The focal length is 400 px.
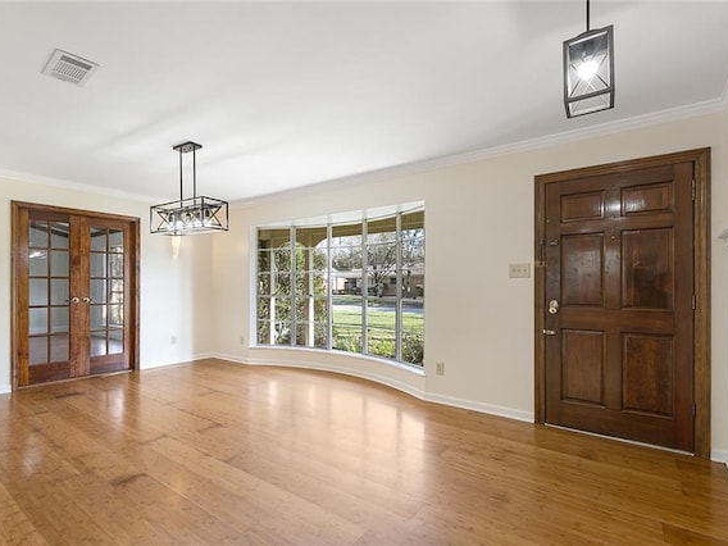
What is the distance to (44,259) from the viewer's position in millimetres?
4786

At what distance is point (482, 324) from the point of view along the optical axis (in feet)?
12.7

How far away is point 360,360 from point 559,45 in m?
4.01

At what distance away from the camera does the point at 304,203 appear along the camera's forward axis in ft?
18.1

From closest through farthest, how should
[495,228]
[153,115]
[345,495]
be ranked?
1. [345,495]
2. [153,115]
3. [495,228]

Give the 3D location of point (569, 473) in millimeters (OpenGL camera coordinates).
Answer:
(1359, -1329, -2654)

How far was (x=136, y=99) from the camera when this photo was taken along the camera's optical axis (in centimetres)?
269

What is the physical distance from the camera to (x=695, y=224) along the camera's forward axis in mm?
2931

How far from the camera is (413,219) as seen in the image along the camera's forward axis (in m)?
4.81

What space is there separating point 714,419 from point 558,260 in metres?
1.52

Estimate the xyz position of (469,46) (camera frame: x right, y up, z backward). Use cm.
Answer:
(57, 122, -215)

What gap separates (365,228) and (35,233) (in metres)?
4.10

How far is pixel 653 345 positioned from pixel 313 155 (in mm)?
3344

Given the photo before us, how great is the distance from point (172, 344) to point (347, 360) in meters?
2.85

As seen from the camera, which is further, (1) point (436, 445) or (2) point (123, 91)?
(1) point (436, 445)

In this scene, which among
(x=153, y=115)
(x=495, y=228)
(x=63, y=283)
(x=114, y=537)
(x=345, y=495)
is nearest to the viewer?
(x=114, y=537)

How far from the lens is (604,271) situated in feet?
10.8

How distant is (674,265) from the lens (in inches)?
118

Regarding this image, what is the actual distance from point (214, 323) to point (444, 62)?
5.58 metres

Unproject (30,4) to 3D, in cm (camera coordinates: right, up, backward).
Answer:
(-154, 124, -179)

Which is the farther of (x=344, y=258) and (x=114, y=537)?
(x=344, y=258)

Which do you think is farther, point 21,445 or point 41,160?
point 41,160

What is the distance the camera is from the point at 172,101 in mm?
2731
